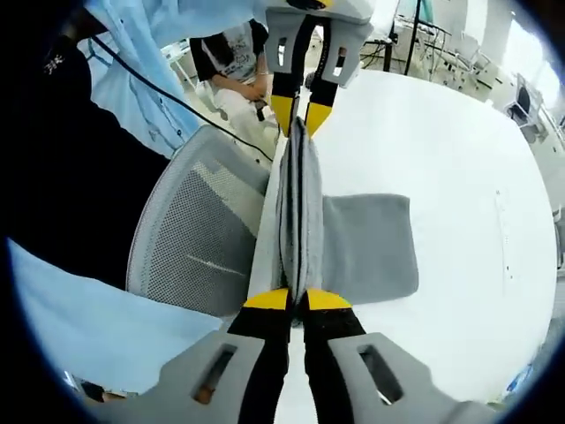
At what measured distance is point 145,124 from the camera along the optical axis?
0.798 ft

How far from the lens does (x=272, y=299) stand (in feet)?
0.297

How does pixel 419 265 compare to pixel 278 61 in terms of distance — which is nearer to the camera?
pixel 278 61

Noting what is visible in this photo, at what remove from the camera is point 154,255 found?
0.203 meters

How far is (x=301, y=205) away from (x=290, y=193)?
1.3 cm

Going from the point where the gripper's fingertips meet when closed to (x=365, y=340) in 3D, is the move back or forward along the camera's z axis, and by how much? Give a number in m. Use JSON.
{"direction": "back", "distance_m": 0.077}

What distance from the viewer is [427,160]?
328mm

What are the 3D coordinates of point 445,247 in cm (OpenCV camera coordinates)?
(28.6, 7.9, 25.1)

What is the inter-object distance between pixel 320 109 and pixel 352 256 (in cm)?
22.8

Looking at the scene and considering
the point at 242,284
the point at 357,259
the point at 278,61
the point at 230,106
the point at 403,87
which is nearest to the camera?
the point at 278,61

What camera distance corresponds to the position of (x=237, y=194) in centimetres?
33.4

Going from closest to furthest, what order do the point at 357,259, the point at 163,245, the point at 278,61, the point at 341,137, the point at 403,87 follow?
the point at 278,61
the point at 163,245
the point at 357,259
the point at 341,137
the point at 403,87

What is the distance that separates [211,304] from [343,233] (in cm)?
25.0

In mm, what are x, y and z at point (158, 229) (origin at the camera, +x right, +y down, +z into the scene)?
(-190, 35, 216)

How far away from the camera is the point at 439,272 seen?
0.778 ft

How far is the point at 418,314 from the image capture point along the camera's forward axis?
218 millimetres

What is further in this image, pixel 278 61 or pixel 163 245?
pixel 163 245

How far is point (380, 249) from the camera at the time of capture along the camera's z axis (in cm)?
27.9

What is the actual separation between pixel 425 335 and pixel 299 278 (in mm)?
297

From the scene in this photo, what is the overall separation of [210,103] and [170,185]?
100.2cm

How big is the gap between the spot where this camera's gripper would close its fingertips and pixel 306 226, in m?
0.040

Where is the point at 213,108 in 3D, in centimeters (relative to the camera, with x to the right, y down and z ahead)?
(-49.4, -61.4, 99.1)

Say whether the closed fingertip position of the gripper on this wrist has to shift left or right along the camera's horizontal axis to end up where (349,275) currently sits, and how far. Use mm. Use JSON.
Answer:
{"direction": "right", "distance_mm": 81}

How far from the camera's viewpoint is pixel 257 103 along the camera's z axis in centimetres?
91.0

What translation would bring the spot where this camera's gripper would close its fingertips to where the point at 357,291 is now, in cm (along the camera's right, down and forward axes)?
(9.4, 8.0, 13.2)

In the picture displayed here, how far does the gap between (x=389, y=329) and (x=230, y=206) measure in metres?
0.349

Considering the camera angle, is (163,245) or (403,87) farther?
(403,87)
